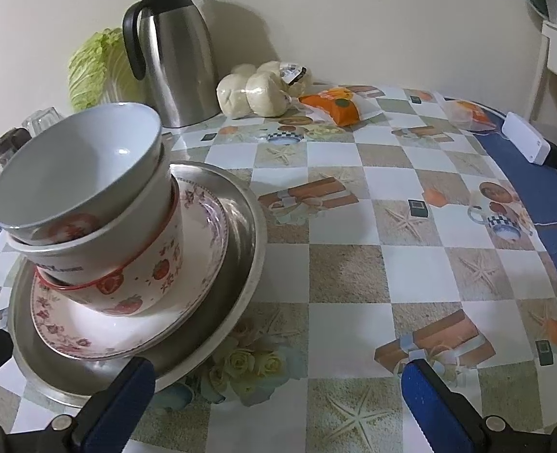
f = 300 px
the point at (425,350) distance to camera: 18.8 centimetres.
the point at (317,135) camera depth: 41.0 centimetres.
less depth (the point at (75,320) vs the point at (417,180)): The point at (75,320).
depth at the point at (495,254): 24.4 centimetres.
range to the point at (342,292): 23.1 centimetres.
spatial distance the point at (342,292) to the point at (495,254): 17.4 centimetres.
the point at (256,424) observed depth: 16.2 centimetres.
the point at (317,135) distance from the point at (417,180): 15.6 centimetres.
